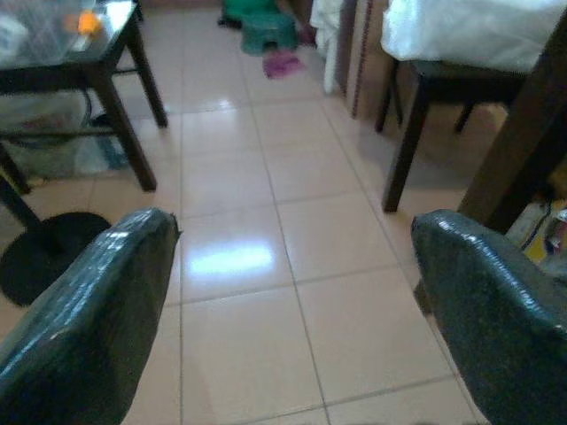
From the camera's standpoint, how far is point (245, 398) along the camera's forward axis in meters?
0.713

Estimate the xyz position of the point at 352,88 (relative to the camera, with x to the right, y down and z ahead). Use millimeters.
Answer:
(242, -408, 1264)

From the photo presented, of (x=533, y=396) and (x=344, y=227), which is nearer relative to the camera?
(x=533, y=396)

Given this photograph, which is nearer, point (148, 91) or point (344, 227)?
point (344, 227)

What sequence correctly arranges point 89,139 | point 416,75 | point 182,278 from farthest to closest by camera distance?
point 89,139
point 182,278
point 416,75

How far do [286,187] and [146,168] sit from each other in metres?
0.406

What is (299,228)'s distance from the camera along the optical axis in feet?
3.194

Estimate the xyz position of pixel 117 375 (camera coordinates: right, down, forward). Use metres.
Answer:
(-0.031, 0.032, 0.067)

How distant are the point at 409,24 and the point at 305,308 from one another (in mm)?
646

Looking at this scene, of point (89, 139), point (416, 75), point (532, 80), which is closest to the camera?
point (532, 80)

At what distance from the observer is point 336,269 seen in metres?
0.890

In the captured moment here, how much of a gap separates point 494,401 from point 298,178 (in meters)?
1.036

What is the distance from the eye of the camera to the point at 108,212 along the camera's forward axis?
40.64 inches

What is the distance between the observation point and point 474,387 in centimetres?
7.4

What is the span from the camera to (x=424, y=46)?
732 mm

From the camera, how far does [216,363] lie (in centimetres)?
76.0

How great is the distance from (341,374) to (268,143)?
749mm

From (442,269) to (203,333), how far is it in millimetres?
796

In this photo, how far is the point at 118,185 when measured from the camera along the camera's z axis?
1105 millimetres

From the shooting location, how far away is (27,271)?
877 millimetres

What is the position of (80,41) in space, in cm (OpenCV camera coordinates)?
(-47.6, -38.7, 85.3)
